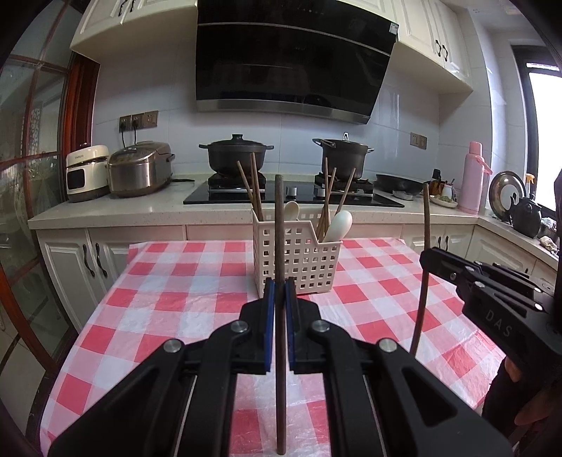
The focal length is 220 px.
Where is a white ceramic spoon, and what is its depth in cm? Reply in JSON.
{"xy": [342, 221], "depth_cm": 35.7}
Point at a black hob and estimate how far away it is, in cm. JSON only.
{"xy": [229, 197], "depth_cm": 69.2}
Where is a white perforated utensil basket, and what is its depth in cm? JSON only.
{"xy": [311, 262], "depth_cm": 36.7}
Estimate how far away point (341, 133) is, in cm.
113.0
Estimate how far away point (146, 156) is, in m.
0.677
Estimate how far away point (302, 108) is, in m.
0.960
